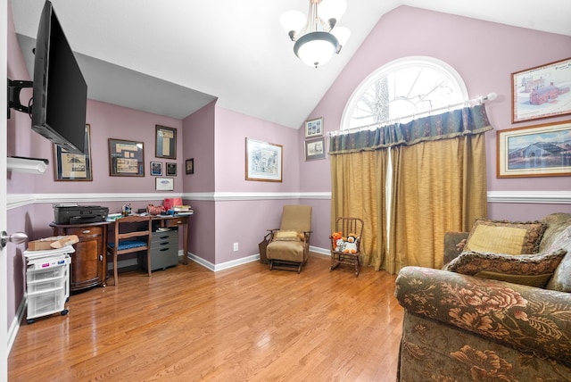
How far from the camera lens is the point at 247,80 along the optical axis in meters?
3.03

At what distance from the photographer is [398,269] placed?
2914 millimetres

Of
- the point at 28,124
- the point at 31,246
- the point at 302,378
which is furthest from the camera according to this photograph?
the point at 28,124

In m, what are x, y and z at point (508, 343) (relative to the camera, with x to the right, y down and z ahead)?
(0.85, 0.58, 0.85)

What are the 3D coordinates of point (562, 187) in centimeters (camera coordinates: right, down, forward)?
(258, -3, 205)

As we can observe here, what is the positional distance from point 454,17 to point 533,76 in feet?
3.61

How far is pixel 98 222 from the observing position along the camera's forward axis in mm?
2473

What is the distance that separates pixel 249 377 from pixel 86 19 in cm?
309

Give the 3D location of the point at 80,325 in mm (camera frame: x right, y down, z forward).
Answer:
(-1701, 1115, 1831)

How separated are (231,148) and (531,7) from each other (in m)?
3.36

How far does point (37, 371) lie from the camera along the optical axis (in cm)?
137

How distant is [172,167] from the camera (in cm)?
371

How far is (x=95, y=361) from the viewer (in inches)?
57.2

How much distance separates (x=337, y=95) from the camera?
3.65m

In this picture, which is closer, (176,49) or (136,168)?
(176,49)

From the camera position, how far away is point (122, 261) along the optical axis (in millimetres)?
3148

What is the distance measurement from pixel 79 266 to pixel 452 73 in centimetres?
473

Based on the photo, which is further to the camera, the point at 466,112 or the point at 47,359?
the point at 466,112

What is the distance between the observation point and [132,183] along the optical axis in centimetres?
332

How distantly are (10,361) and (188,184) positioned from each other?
2.57m

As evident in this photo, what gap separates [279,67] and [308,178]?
1.86 m

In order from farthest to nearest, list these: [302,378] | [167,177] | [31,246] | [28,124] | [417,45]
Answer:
[167,177] > [417,45] > [28,124] > [31,246] > [302,378]
